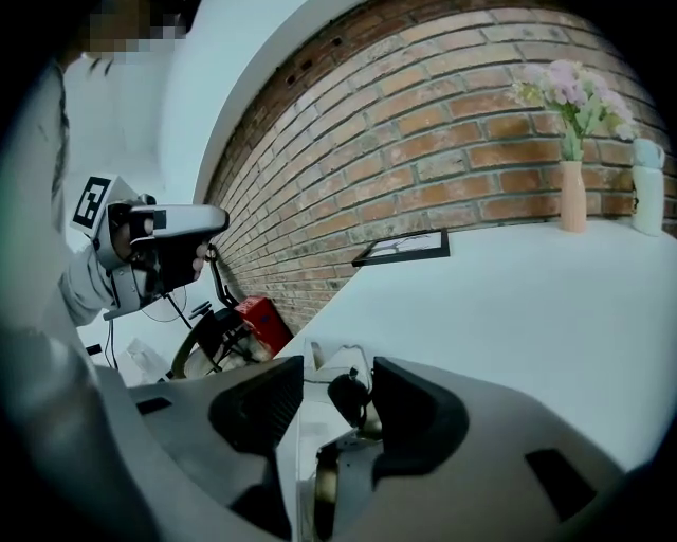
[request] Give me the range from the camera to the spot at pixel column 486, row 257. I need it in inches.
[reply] 7.6 inches
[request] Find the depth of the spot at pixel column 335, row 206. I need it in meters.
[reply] 0.476 meters
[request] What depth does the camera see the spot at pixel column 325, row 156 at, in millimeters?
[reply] 406 millimeters
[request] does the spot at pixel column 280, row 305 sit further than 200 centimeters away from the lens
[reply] nope
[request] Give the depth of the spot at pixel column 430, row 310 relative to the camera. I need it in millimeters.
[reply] 157 millimeters
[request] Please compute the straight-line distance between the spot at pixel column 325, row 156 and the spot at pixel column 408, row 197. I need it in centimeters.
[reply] 27.3 centimeters
